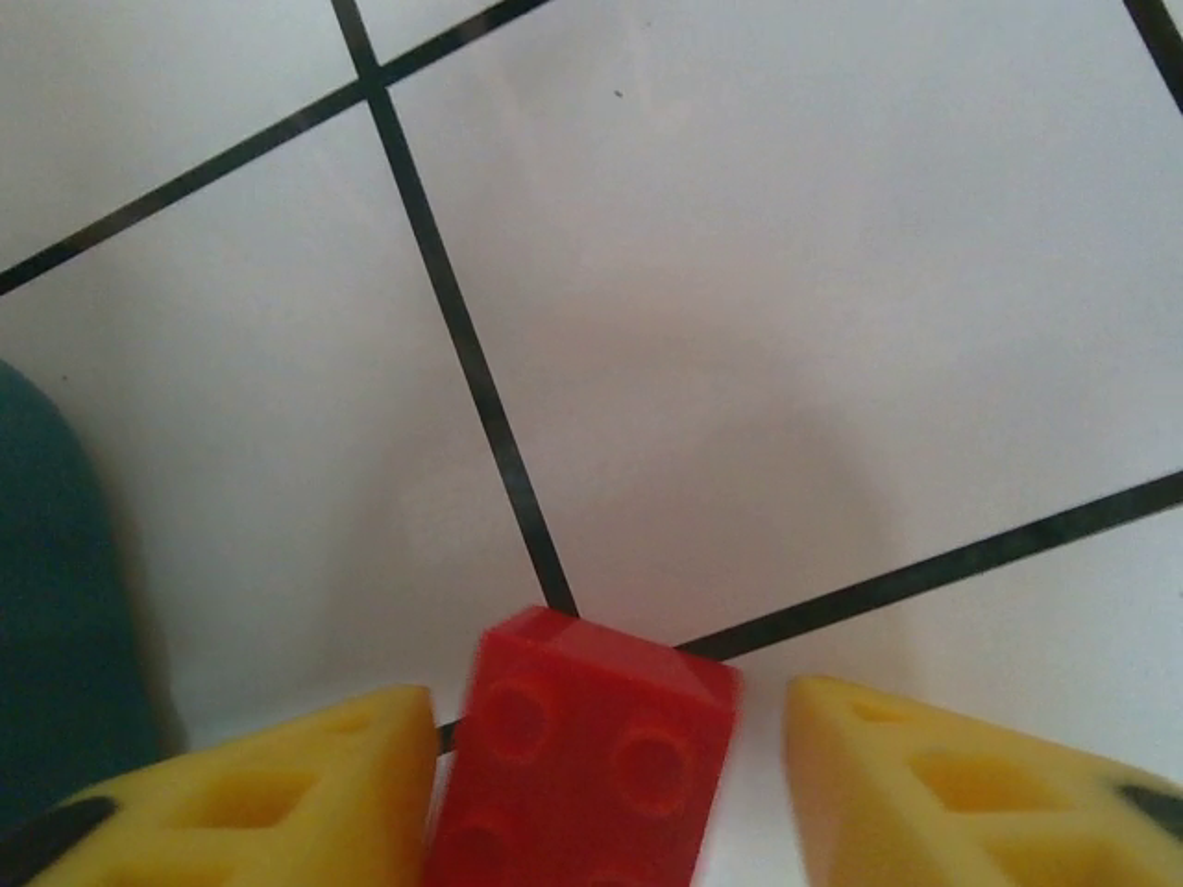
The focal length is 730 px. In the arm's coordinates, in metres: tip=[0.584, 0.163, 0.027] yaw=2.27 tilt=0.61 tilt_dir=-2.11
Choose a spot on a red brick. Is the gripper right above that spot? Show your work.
Red brick: at (583, 765)
Spot straight below the gripper: (607, 720)
Error right in the picture ≈ 0.002 m
Error up in the picture ≈ -0.001 m
Picture right, in the arm's axes = (cos(yaw), sin(yaw)) = (cos(2.27), sin(2.27)) = (-0.644, 0.765)
Picture up, in the arm's axes = (-sin(yaw), cos(yaw)) = (-0.765, -0.644)
Move = error right × picture right + error up × picture up = 0.002 × (-0.644, 0.765) + (-0.001) × (-0.765, -0.644) = (-0.001, 0.002) m
Goal = tip + move = (0.584, 0.163) + (-0.001, 0.002) = (0.583, 0.165) m
Length of the move = √((-0.001)² + 0.002²) = 0.002 m
Lined up (within 0.02 m)? 0.002 < 0.02, so yes
